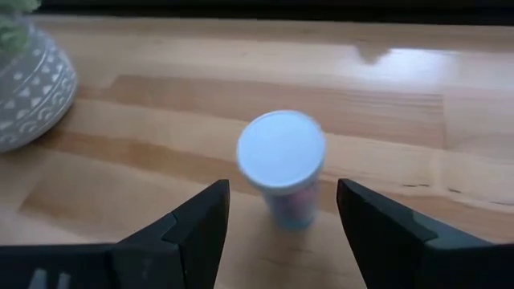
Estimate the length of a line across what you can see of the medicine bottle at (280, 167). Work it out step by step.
Physical span ≈ 2.4 cm
Endpoints: (237, 160), (318, 174)
Span in the image = √((318 - 237)² + (174 - 160)²) = 82 px
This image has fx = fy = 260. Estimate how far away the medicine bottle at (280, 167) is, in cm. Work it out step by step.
Distance = focal length · physical span / span in the image = 260 · 2.4 / 82 = 7.6 cm
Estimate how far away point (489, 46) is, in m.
0.17
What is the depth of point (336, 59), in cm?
18.0
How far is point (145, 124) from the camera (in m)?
0.18
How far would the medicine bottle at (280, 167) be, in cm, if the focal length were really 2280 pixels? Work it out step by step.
Distance = focal length · physical span / span in the image = 2280 · 2.4 / 82 = 66.7 cm
